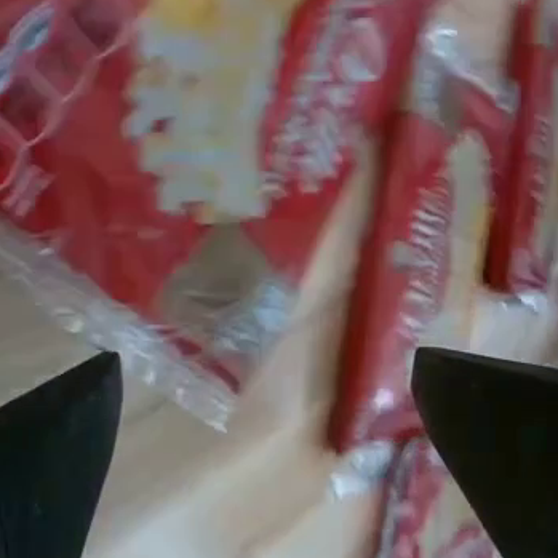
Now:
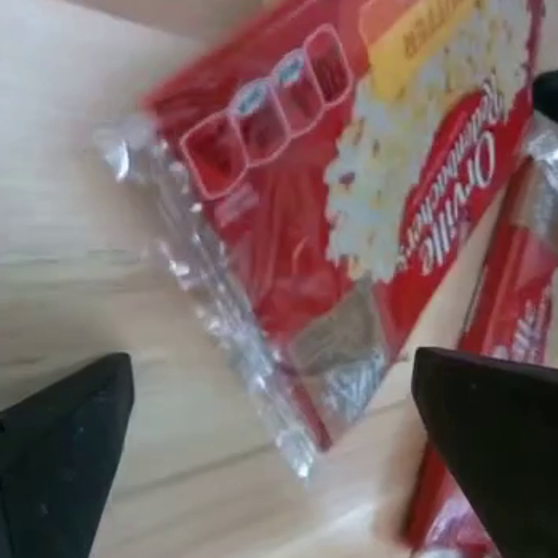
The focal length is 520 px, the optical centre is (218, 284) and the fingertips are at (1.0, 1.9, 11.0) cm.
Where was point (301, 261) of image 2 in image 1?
[132, 224]
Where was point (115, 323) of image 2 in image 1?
out of view
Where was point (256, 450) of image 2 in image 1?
[148, 408]
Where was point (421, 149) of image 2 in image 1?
[263, 64]
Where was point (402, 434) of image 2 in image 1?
[315, 348]
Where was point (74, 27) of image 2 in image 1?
out of view
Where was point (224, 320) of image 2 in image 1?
[69, 306]
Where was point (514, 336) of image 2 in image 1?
[412, 228]
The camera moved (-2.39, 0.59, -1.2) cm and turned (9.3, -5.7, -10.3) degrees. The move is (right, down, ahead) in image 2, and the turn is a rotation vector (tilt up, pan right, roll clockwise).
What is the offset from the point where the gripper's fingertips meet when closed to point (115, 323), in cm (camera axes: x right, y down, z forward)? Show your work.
In image 1: out of view, so can't triangulate
Depth by eye ~ 10.7 cm
Right of the camera = (x - centre x) * depth / focal length = (115 - 218) * 10.7 / 520 = -2.1 cm
Down from the camera = (y - centre y) * depth / focal length = (323 - 284) * 10.7 / 520 = 0.8 cm
Offset = (right, down, depth) - fingertips = (-2.1, 0.8, 10.7) - (1.0, 1.9, 11.0) = (-3.1, -1.1, -0.3) cm
Is that point where the fingertips would close? maybe
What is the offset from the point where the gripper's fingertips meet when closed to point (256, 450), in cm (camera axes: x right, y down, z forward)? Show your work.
In image 1: (148, 408)
Lens distortion: small
With the camera's turn undone = (148, 408) rotated by (-9.3, 5.7, 10.3) degrees = (168, 489)
Disparity in x = 168 - 256 = -88 px
Pixels from centre = 168 - 218 = -50 px
Depth = (focal length * move right - pixels from centre * move ahead) / disparity = (520 * (-2.39) - (-50) * (-1.2)) / (-88) = (-1242.8 - 60) / (-88) = -1302.8 / (-88) = 14.8 cm
Right of the camera = (x - centre x) * depth / focal length = (256 - 218) * 14.8 / 520 = 1.1 cm
Down from the camera = (y - centre y) * depth / focal length = (450 - 284) * 14.8 / 520 = 4.7 cm
Offset = (right, down, depth) - fingertips = (1.1, 4.7, 14.8) - (1.0, 1.9, 11.0) = (0.1, 2.8, 3.8) cm
Is that point where the fingertips would close? no
